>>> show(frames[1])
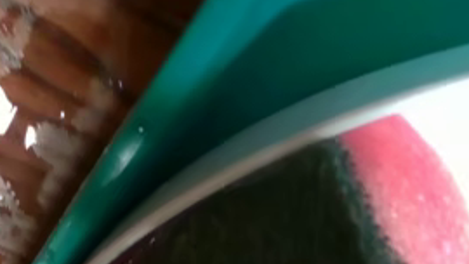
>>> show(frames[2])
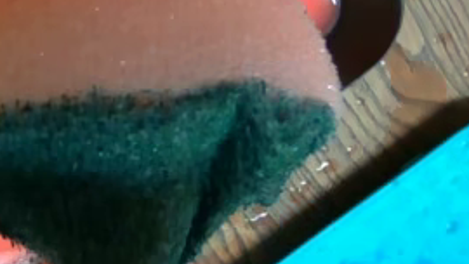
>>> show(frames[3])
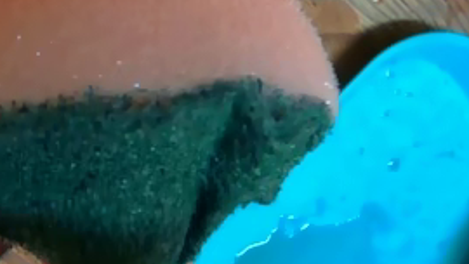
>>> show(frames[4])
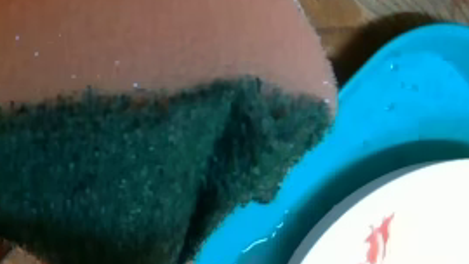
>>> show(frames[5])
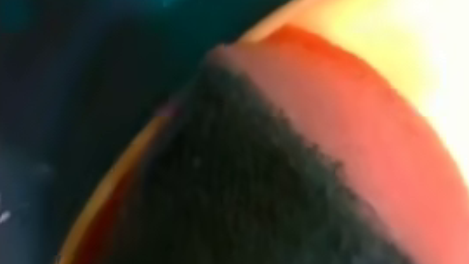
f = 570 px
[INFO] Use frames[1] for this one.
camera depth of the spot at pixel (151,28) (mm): 83
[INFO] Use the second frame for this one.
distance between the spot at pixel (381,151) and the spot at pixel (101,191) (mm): 255
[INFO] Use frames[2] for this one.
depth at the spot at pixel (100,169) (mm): 71
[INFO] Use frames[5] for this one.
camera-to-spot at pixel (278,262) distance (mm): 82
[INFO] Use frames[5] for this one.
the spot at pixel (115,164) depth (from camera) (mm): 98
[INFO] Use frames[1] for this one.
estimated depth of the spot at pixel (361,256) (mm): 93
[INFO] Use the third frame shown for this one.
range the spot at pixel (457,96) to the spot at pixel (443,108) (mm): 9
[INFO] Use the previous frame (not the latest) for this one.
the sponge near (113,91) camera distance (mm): 68
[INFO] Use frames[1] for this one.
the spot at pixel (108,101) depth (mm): 88
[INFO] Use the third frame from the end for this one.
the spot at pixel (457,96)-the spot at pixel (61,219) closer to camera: spot at pixel (61,219)
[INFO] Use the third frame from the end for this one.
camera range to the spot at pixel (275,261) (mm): 303
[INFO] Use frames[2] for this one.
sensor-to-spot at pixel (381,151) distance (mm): 310
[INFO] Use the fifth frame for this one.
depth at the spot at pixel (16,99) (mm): 92
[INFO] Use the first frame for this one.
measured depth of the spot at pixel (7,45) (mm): 81
